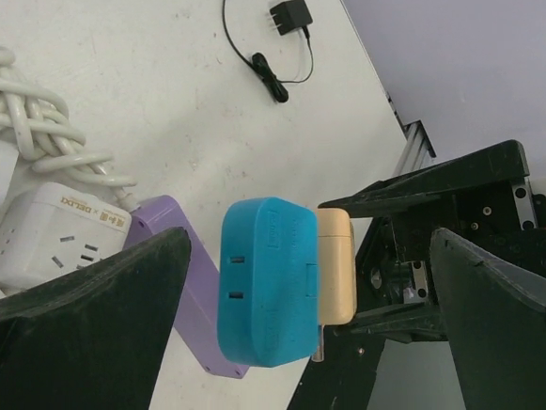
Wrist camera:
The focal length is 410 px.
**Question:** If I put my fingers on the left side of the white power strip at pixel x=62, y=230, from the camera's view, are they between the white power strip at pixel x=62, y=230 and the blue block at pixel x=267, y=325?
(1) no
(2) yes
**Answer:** (1) no

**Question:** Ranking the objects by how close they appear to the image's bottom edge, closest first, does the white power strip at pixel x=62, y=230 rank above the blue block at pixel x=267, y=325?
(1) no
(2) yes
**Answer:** (1) no

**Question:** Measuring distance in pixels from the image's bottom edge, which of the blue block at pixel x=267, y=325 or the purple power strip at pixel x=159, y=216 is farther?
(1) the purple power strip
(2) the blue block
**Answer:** (1) the purple power strip

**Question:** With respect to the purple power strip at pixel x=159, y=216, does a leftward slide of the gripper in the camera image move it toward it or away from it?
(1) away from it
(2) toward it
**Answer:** (2) toward it

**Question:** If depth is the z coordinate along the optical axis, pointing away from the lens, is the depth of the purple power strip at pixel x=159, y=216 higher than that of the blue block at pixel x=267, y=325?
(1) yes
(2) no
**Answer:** (1) yes

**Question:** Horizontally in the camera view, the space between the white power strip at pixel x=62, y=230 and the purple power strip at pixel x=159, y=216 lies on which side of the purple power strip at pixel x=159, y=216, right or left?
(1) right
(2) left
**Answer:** (2) left

